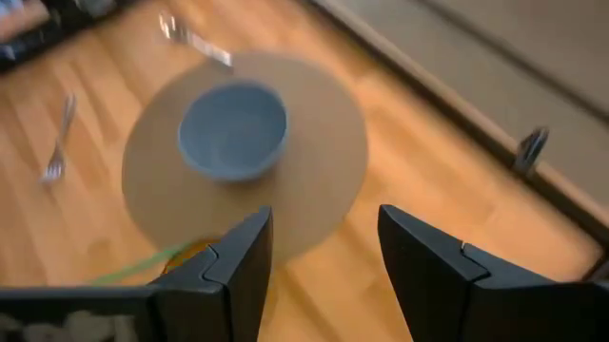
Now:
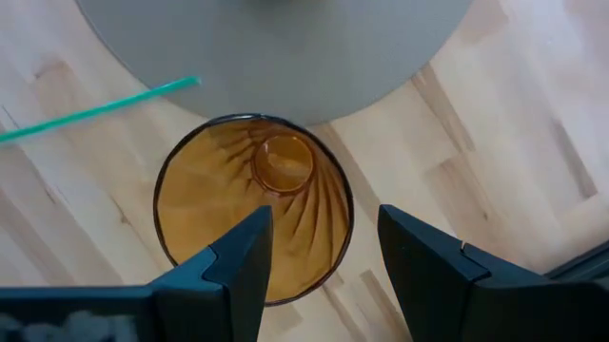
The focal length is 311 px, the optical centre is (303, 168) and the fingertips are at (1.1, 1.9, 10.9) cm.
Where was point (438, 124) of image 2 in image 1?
[361, 259]
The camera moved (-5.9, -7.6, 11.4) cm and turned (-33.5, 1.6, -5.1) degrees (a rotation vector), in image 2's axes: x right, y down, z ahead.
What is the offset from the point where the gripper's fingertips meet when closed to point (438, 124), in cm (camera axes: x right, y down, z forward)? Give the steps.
Same point in image 1: (361, 259)
Lens distortion: small
Corrected for the turn = (361, 259) rotated by (33.5, -1.6, 5.1) degrees = (352, 77)
Parallax in x = 352 - 438 = -86 px
Pixels from centre = 352 - 303 = 49 px
Depth = (focal length * move right - pixels from centre * move ahead) / parallax = (311 * (-5.9) - 49 * 11.4) / (-86) = (-1834.9 - 558.6) / (-86) = -2393.5 / (-86) = 27.8 cm
Right of the camera = (x - centre x) * depth / focal length = (438 - 303) * 27.8 / 311 = 12.1 cm
Down from the camera = (y - centre y) * depth / focal length = (124 - 168) * 27.8 / 311 = -3.9 cm
Offset = (right, down, depth) - fingertips = (12.1, -3.9, 27.8) - (1.1, 1.9, 10.9) = (11.0, -5.8, 16.9) cm
Between the fingers? no
